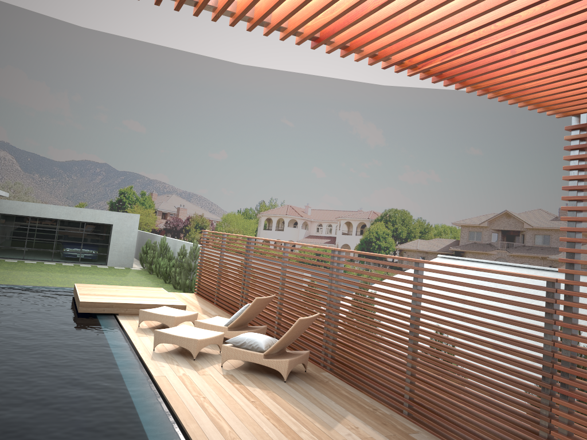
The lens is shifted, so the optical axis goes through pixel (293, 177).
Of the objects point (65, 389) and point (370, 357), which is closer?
point (65, 389)

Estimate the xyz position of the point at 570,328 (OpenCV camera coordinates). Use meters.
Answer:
(2.21, 1.21, 4.05)

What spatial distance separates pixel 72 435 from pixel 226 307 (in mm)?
7109

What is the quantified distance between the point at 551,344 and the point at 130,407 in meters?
3.97

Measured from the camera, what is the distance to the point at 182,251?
19.3 m

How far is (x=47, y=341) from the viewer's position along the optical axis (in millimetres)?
7267

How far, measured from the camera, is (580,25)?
2.67 meters

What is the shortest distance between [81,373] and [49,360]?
2.16 feet

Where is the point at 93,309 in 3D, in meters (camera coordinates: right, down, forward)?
(-3.74, 2.46, 9.45)

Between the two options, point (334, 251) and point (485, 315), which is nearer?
point (485, 315)

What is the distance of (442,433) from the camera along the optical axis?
5.17 meters

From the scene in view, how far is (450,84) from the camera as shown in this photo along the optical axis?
12.2 feet

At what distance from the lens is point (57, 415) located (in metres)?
4.68

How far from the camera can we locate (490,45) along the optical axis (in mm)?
2943

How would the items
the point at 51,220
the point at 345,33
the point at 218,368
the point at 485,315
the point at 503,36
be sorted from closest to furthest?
1. the point at 503,36
2. the point at 345,33
3. the point at 485,315
4. the point at 218,368
5. the point at 51,220

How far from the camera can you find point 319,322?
297 inches

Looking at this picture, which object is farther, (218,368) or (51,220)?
(51,220)

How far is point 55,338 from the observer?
7.48m

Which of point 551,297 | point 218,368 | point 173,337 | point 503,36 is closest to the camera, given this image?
point 503,36

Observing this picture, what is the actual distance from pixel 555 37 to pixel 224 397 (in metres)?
4.84

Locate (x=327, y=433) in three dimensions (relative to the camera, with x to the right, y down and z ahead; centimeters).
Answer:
(33, 248, 491)

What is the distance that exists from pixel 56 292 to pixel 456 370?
969cm

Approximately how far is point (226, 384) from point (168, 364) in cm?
104
